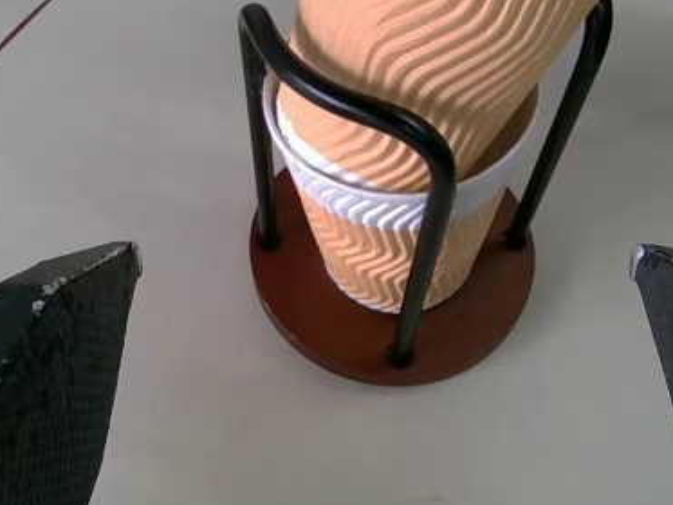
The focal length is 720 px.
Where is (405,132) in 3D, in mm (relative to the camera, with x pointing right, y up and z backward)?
(14, 24, -143)

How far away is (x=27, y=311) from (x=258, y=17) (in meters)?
0.105

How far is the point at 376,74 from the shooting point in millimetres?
147

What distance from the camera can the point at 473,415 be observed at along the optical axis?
22.9 centimetres

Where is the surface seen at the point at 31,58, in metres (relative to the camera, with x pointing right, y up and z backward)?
(-0.131, 0.084, -0.298)

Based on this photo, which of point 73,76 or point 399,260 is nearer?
point 399,260

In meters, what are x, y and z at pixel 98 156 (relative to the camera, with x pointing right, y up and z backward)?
(-0.093, 0.038, -0.274)

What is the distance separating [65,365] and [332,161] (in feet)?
0.336

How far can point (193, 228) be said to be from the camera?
25.9 centimetres

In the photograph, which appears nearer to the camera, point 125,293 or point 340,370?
point 125,293

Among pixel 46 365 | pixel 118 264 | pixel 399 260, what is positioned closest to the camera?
pixel 46 365

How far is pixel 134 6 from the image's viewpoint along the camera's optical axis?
31.6 cm

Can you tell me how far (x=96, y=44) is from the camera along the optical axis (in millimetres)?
304

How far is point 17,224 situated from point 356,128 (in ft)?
0.525

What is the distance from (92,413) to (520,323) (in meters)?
0.186

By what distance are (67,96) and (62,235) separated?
0.068 meters

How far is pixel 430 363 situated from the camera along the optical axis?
230 millimetres

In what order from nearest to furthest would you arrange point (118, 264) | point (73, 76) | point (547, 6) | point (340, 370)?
point (118, 264) → point (547, 6) → point (340, 370) → point (73, 76)

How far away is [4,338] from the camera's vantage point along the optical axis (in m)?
0.067

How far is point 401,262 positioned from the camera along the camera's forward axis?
197 mm

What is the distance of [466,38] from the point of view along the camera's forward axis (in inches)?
5.38

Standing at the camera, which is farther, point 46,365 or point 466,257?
point 466,257
